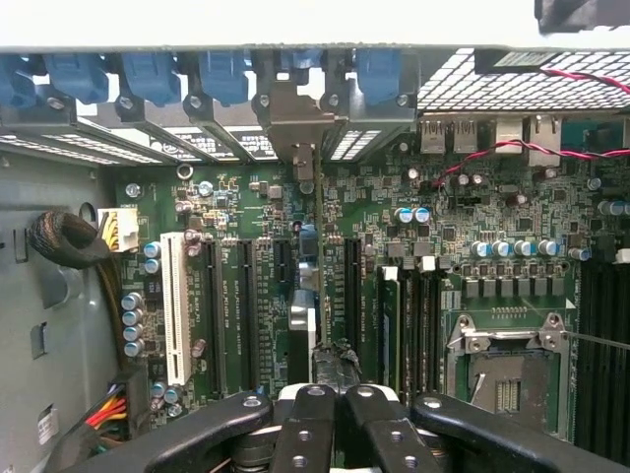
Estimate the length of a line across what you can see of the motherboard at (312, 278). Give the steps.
Real span ≈ 27.3 cm
Edges: (122, 273), (578, 287)
Apparent span = sqrt((578 - 122)^2 + (287 - 273)^2) = 456 px
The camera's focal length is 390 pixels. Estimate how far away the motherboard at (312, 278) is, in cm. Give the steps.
Depth = focal length * real span / apparent span = 390 * 27.3 / 456 = 23.3 cm
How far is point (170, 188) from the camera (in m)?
0.223
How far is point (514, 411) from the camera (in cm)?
23.7
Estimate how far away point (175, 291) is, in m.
0.216
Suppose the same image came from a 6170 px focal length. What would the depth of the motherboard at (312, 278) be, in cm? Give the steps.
Depth = focal length * real span / apparent span = 6170 * 27.3 / 456 = 369.4 cm
